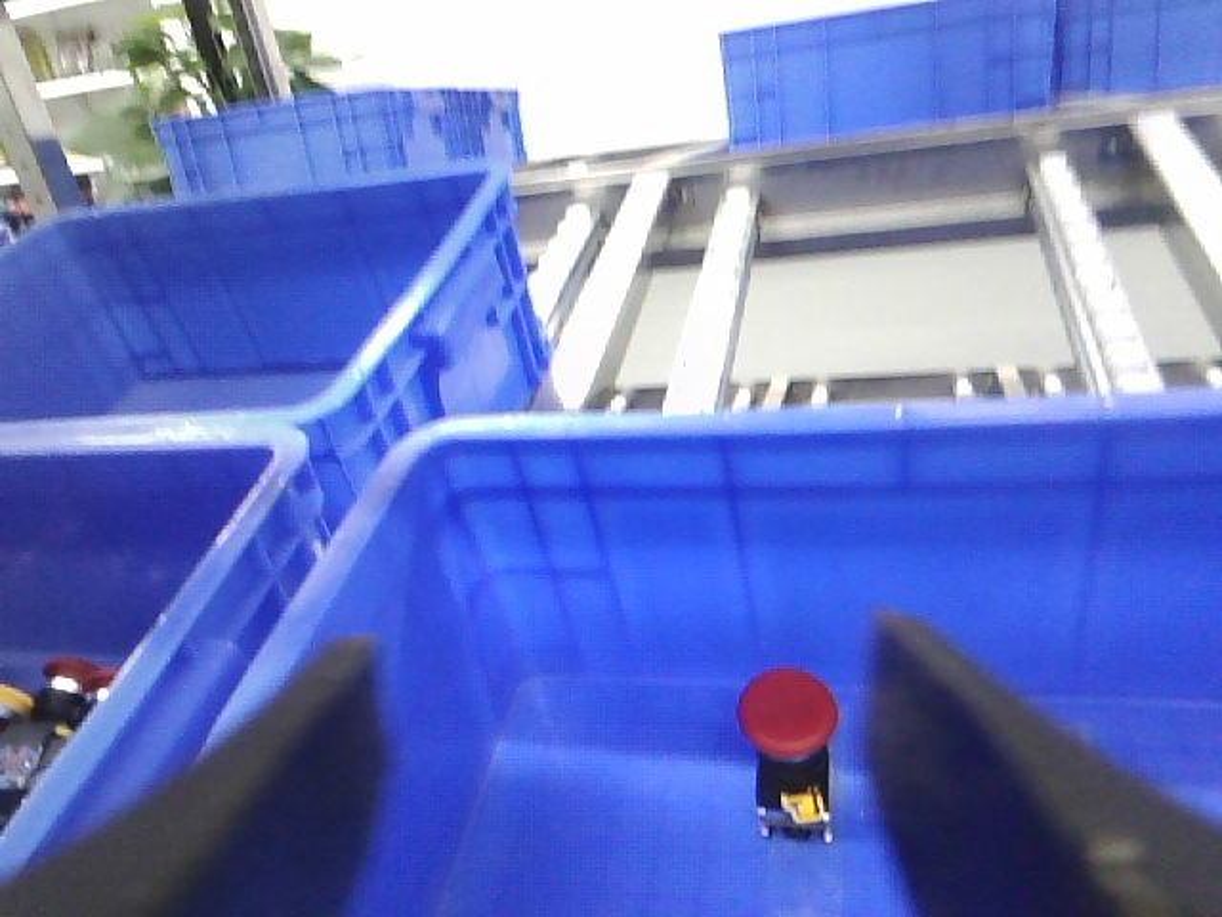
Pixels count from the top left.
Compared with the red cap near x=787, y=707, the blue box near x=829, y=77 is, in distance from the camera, farther.
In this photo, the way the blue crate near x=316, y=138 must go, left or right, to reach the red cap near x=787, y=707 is right.
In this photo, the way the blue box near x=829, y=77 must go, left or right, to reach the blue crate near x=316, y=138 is left.
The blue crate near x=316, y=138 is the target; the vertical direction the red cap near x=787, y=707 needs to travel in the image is up.
